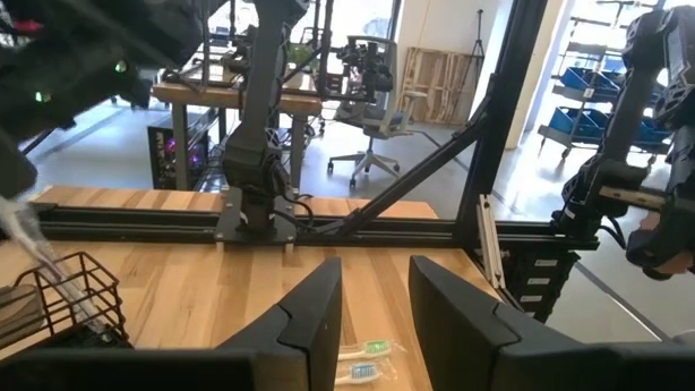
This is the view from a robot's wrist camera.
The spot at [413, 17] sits 161.0 in from the camera.
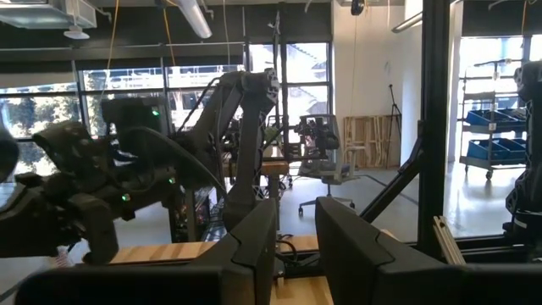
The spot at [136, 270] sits 1.4 in from the camera.
